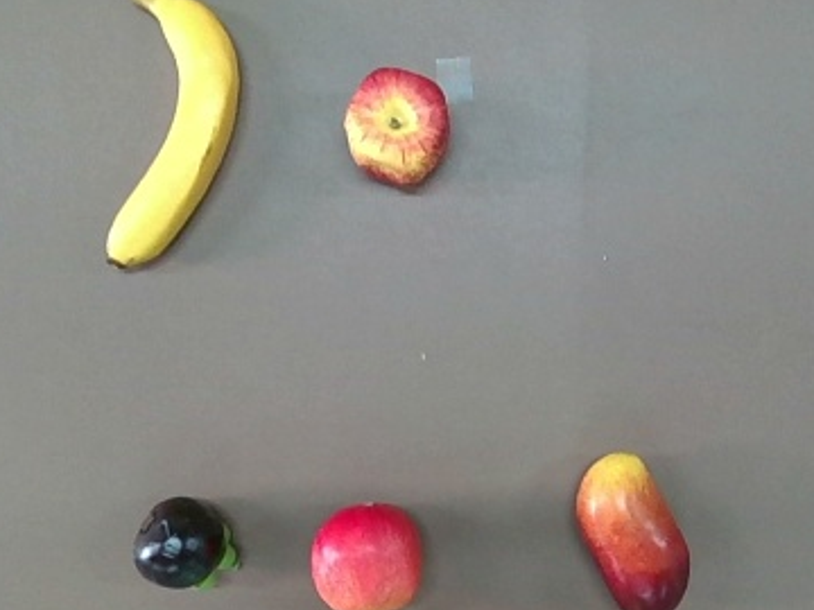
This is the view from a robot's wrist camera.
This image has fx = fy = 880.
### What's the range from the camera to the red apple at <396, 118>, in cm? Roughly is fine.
55 cm

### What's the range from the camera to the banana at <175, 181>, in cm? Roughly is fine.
58 cm

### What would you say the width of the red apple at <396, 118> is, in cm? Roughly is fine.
6 cm

